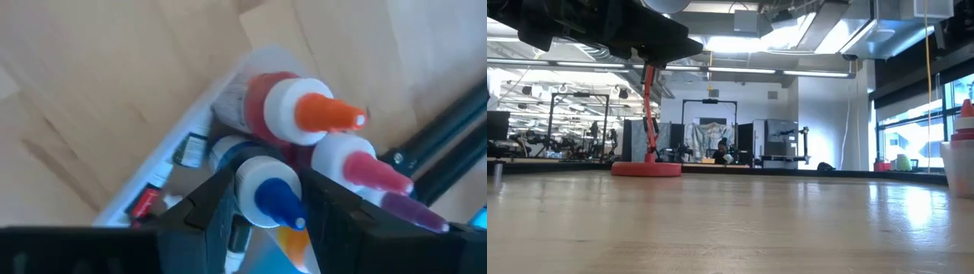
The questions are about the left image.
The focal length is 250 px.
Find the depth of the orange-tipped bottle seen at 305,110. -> 10.9 cm from the camera.
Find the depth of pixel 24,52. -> 13.7 cm from the camera.
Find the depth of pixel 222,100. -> 15.8 cm from the camera.
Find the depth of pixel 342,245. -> 6.7 cm from the camera.
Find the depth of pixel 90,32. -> 14.6 cm from the camera.
